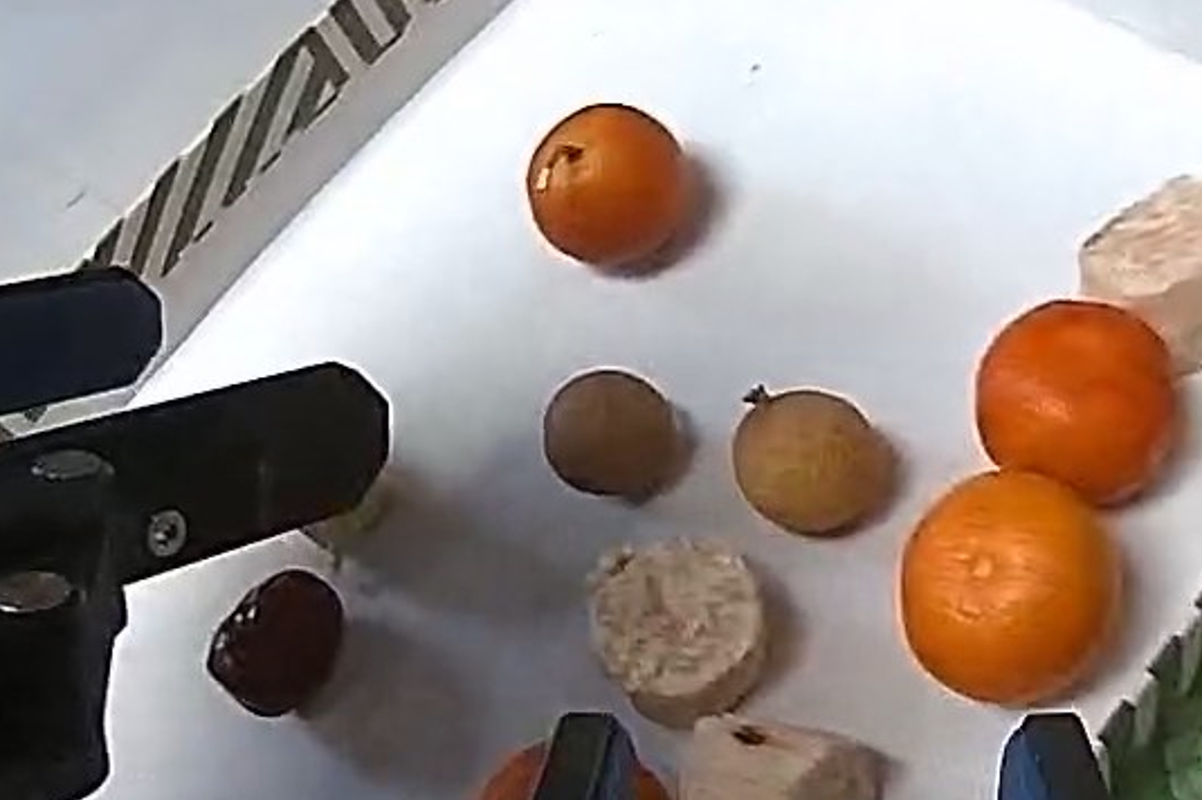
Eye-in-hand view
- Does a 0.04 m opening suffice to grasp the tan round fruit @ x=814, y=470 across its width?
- Yep
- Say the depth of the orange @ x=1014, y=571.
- About 0.192 m
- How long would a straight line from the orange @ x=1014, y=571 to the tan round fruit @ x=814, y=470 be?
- About 0.042 m
